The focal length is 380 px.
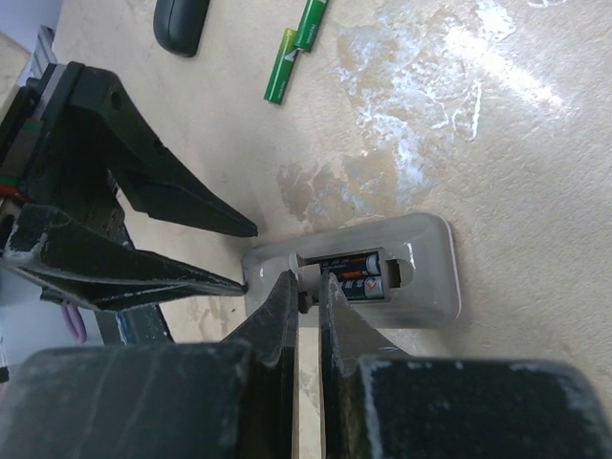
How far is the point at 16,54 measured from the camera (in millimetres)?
555

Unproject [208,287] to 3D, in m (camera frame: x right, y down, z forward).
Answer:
(-0.056, 0.028, 0.200)

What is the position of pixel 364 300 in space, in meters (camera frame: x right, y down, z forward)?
(0.023, 0.030, 0.171)

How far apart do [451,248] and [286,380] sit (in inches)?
4.73

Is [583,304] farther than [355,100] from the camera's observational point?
No

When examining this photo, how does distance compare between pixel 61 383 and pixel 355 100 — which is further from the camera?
pixel 355 100

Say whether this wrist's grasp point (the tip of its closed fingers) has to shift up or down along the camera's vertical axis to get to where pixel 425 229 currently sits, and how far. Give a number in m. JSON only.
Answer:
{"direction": "up", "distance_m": 0.021}

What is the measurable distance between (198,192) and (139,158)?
0.037m

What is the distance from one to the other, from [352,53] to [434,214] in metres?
0.099

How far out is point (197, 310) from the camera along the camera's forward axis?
11.66 inches

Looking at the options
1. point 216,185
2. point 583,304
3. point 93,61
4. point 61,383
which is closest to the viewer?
point 61,383

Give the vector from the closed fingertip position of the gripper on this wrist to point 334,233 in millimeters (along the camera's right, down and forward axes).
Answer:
(12, -19, 40)

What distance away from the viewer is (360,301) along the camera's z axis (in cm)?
17.3

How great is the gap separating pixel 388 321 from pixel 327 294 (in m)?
0.063

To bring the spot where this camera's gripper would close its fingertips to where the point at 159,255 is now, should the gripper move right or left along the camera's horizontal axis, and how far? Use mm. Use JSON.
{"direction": "left", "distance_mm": 72}

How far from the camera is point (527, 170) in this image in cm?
14.7

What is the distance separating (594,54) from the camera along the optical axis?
0.133 meters

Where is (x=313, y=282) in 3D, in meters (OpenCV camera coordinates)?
(0.000, 0.017, 0.135)

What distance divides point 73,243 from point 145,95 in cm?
26.6

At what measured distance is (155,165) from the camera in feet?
0.596

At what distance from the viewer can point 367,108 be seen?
195 mm

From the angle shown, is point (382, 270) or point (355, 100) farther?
point (355, 100)

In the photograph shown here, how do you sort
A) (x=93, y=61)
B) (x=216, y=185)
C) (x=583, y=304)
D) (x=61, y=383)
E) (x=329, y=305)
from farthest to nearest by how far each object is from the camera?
(x=93, y=61) → (x=216, y=185) → (x=583, y=304) → (x=329, y=305) → (x=61, y=383)

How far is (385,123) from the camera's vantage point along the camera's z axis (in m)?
0.188

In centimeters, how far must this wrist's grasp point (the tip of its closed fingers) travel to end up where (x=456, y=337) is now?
7.1

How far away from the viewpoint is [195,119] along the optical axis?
299mm

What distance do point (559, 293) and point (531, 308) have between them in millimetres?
12
